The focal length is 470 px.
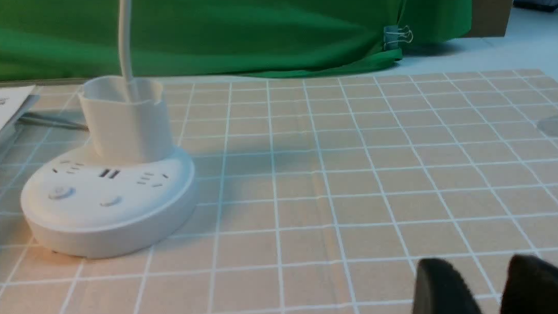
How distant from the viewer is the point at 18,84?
617mm

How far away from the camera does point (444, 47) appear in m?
0.709

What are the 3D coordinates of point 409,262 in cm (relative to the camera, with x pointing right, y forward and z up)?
(9.7, 33.9, -7.8)

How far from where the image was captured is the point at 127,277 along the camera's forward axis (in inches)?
13.35

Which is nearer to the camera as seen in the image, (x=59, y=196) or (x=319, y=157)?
(x=59, y=196)

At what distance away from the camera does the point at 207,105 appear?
563 millimetres

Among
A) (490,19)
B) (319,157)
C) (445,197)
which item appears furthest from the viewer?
(490,19)

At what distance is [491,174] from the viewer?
0.429 metres

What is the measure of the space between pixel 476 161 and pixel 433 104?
0.123 m

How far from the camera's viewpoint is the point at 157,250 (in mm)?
360

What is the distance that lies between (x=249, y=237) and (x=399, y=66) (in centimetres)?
39.0

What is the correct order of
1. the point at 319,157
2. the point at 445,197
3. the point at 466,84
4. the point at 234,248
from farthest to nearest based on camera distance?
1. the point at 466,84
2. the point at 319,157
3. the point at 445,197
4. the point at 234,248

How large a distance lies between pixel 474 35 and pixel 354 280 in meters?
0.552

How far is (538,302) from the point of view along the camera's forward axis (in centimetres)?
9.0

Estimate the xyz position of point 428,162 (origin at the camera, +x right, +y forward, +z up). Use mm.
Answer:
(146, 447, -6)

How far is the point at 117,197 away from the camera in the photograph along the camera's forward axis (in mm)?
366

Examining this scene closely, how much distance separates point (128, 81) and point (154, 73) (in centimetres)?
24.5

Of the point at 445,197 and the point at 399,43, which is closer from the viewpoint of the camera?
the point at 445,197

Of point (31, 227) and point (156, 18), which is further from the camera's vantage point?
point (156, 18)

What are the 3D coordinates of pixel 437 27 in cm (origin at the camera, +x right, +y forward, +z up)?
(22.6, 66.0, 18.4)

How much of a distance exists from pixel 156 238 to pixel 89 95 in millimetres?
131

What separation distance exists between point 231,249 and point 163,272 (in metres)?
0.051

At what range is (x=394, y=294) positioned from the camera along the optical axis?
315 mm
